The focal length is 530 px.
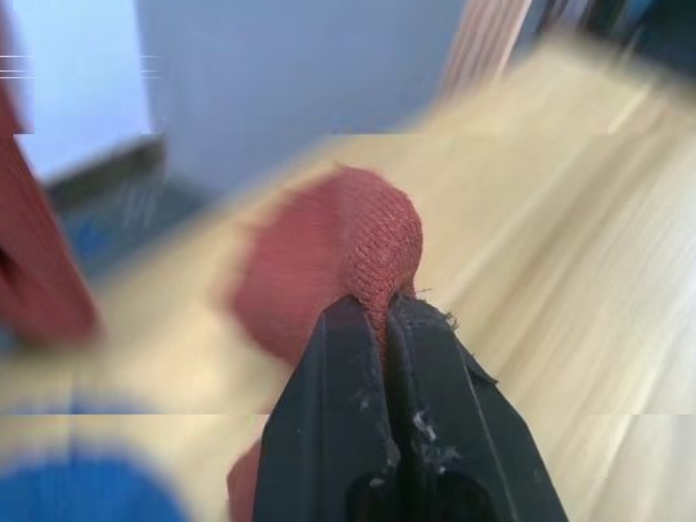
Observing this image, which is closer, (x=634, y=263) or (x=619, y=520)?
(x=619, y=520)

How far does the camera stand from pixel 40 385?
0.159 meters

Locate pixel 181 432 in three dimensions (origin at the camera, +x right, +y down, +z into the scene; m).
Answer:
(-0.052, 0.053, 0.158)

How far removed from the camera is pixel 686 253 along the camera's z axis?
0.254 m

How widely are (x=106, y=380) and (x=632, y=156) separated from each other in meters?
0.301

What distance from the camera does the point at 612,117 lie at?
0.337 m

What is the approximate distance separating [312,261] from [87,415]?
0.097 m

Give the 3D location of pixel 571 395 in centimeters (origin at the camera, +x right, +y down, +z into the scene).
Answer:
(8.0, 4.9, 19.0)

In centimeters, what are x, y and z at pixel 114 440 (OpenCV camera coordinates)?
(-7.0, 5.4, 15.2)

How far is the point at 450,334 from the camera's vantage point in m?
0.078

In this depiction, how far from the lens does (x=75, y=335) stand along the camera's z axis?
166 millimetres

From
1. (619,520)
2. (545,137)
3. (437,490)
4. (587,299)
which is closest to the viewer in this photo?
(437,490)

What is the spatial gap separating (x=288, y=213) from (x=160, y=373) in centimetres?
8.0

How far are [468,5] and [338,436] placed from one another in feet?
1.367

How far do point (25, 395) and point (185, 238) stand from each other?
0.080 m

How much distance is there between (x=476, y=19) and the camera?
0.400 meters

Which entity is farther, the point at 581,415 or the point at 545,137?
the point at 545,137

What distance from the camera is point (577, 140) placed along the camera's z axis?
12.24 inches

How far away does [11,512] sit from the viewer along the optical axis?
134 millimetres

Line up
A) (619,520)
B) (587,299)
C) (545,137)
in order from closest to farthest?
(619,520), (587,299), (545,137)

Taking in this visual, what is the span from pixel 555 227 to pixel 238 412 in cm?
17.2

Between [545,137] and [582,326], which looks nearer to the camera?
[582,326]

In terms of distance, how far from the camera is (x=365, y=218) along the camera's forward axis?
0.098 meters
